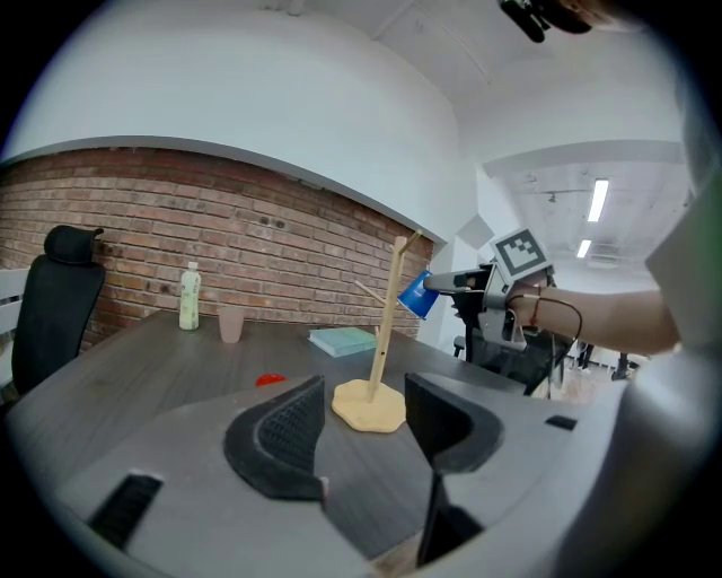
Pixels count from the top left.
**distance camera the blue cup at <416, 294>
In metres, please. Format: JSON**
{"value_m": 0.289}

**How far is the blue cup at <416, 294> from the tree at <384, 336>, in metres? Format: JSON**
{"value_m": 0.098}

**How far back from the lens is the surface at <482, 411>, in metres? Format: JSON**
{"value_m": 0.052}

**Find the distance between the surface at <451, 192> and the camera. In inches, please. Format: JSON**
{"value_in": 44.5}

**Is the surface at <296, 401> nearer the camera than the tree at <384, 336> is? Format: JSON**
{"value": true}

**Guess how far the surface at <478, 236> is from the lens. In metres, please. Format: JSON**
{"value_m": 1.162}

